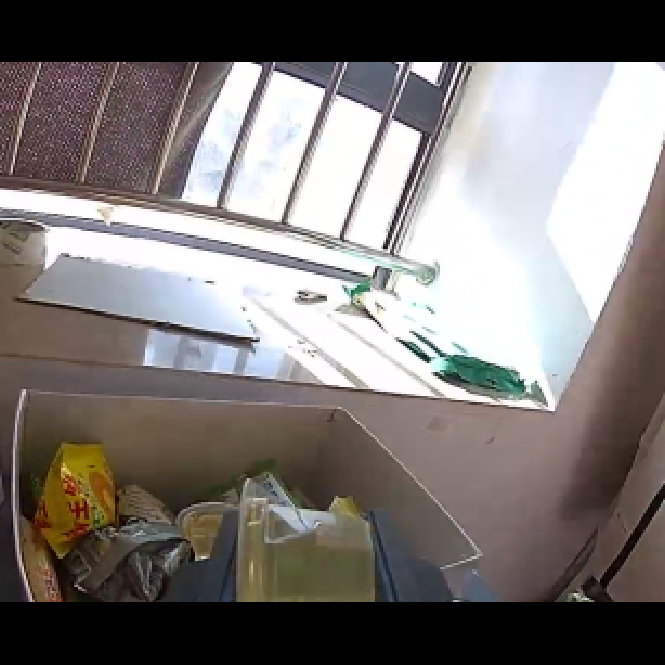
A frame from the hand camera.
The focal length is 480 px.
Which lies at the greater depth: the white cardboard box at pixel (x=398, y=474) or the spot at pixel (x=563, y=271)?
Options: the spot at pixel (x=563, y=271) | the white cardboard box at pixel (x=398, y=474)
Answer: the spot at pixel (x=563, y=271)
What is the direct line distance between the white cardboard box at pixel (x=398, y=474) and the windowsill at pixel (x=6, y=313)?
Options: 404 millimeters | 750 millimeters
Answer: 404 millimeters
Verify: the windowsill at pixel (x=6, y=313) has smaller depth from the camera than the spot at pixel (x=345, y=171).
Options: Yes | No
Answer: Yes
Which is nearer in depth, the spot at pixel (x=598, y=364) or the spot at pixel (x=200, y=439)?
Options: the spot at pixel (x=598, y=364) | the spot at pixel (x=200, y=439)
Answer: the spot at pixel (x=200, y=439)
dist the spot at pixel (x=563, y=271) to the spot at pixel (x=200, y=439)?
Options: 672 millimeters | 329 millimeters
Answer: 672 millimeters
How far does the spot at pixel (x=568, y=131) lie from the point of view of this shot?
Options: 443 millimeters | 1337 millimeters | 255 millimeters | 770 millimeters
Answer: 770 millimeters
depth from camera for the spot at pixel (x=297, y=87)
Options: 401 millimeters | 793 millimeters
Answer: 793 millimeters
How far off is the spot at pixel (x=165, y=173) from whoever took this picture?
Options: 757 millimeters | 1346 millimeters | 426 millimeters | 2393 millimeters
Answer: 757 millimeters
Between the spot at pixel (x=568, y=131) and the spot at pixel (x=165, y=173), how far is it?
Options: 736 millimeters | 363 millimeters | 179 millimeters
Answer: 736 millimeters
